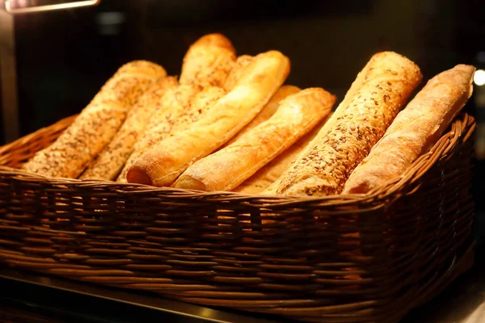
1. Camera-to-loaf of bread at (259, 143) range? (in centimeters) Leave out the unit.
103.2
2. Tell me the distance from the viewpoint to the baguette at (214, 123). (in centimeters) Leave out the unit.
109.4
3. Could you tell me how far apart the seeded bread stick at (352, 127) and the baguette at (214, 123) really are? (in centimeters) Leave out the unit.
20.1
